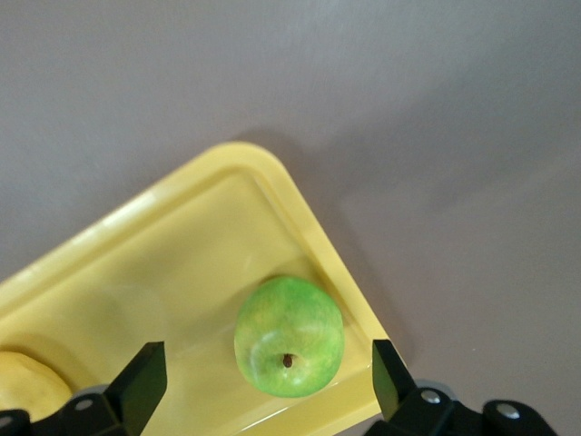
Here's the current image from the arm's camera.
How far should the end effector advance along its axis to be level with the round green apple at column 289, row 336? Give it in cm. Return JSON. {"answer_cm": 5.6}
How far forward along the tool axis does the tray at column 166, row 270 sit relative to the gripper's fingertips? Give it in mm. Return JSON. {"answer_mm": 113}
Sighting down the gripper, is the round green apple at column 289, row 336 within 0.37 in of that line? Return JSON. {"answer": false}
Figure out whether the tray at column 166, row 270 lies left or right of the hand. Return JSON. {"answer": "left"}
